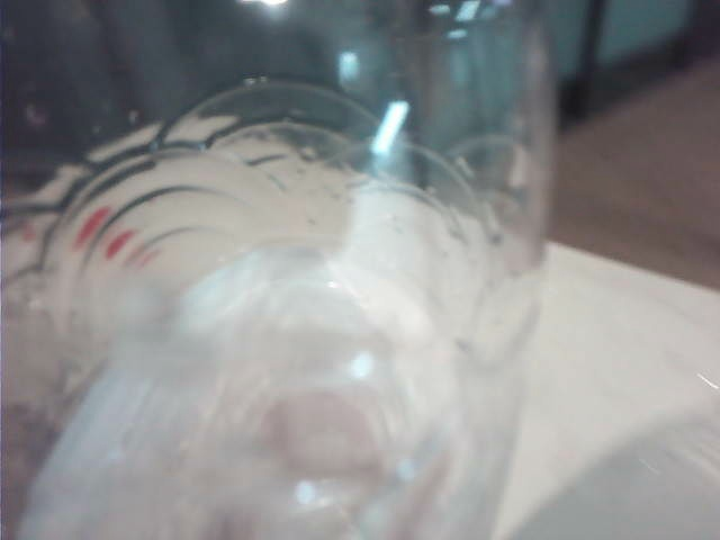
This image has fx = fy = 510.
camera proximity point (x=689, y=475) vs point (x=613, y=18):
point (x=689, y=475)
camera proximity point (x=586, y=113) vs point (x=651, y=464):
point (x=651, y=464)
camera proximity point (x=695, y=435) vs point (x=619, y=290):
point (x=695, y=435)
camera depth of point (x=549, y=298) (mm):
315
